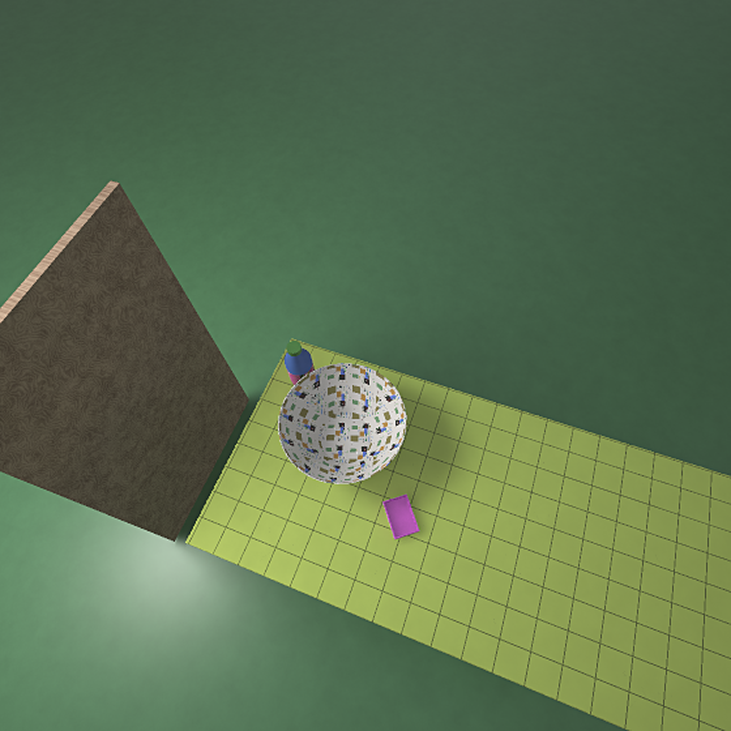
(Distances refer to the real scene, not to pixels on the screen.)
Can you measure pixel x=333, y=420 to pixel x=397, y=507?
9 inches
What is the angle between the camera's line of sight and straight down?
28 degrees
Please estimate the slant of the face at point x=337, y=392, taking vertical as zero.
37 degrees
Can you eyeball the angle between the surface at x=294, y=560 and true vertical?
90 degrees
